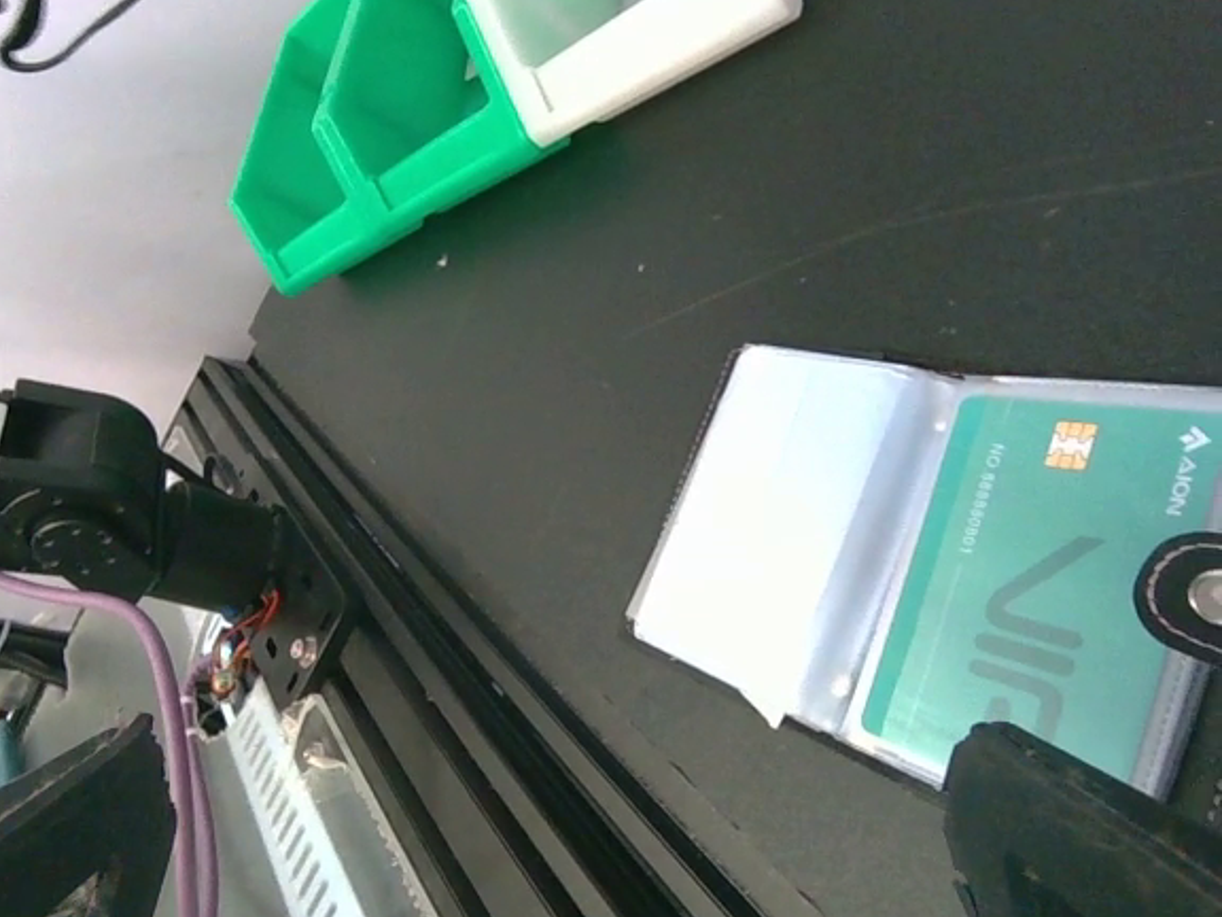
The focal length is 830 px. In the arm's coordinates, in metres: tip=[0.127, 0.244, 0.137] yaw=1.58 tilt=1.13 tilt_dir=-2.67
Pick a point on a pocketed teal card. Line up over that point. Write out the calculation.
Pocketed teal card: pixel (1053, 584)
Spot straight below the gripper: (981, 838)
Offset right in the picture ≈ 0.029 m
Offset up in the picture ≈ 0.048 m
Picture right, in the arm's axes = (cos(yaw), sin(yaw)) = (cos(1.58), sin(1.58)) = (-0.009, 1.000)
Picture up, in the arm's axes = (-sin(yaw), cos(yaw)) = (-1.000, -0.009)
Move = offset right × picture right + offset up × picture up = 0.029 × (-0.009, 1.000) + 0.048 × (-1.000, -0.009) = (-0.048, 0.029) m
Target = tip + move = (0.127, 0.244) + (-0.048, 0.029) = (0.079, 0.273) m
Length of the move = √((-0.048)² + 0.029²) = 0.056 m
Lined up before moving (within 0.02 m)? 0.056 ≥ 0.02, so no
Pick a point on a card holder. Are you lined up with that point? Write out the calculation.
Card holder: pixel (798, 544)
Spot straight below the gripper: (981, 838)
Offset right in the picture ≈ -0.026 m
Offset up in the picture ≈ 0.074 m
Picture right, in the arm's axes = (cos(yaw), sin(yaw)) = (cos(1.58), sin(1.58)) = (-0.009, 1.000)
Picture up, in the arm's axes = (-sin(yaw), cos(yaw)) = (-1.000, -0.009)
Move = offset right × picture right + offset up × picture up = -0.026 × (-0.009, 1.000) + 0.074 × (-1.000, -0.009) = (-0.074, -0.027) m
Target = tip + move = (0.127, 0.244) + (-0.074, -0.027) = (0.053, 0.217) m
Length of the move = √((-0.074)² + (-0.027)²) = 0.079 m
Lined up (within 0.02 m)? 0.079 ≥ 0.02, so no
